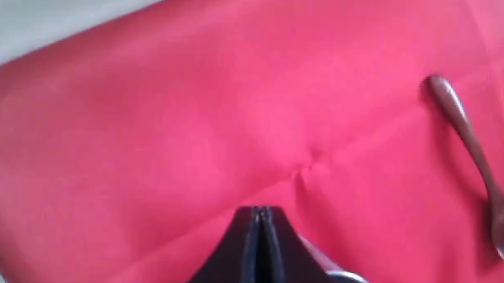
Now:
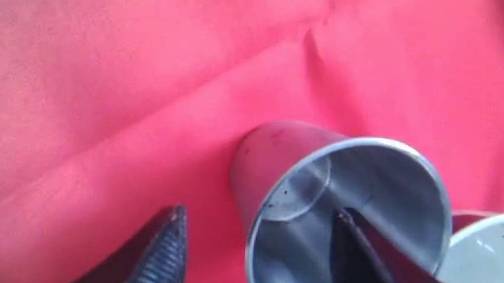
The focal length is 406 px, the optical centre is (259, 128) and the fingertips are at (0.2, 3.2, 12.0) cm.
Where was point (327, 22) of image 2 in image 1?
[311, 168]
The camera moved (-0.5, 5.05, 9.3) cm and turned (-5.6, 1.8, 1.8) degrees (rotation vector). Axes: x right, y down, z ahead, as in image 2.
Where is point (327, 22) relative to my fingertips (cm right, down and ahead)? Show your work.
In image 1: (311, 168)
Lens distortion: small
Without the rotation = (311, 168) rotated by (5.6, -1.8, -1.8) degrees = (298, 127)
Shift in y = 127 − 22 = 105 px
Pixels from centre = 127 − 128 = -1 px
Depth = (focal length × move down − pixels from centre × move ahead) ÷ shift = (406 × 5.05 − (-1) × 9.3) ÷ 105 = (2050.3 − (-9.3)) ÷ 105 = 2059.6 ÷ 105 = 19.6 cm
Right of the camera = (x − centre x) × depth ÷ focal length = (327 − 259) × 19.6 ÷ 406 = 3.3 cm
Down from the camera = (y − centre y) × depth ÷ focal length = (22 − 128) × 19.6 ÷ 406 = -5.1 cm
From the fingertips = (right, down, depth) − fingertips = (3.3, -5.1, 19.6) − (0.2, 3.2, 12.0) = (3.1, -8.3, 7.6) cm
If I closed now, would that point be between the fingertips? no
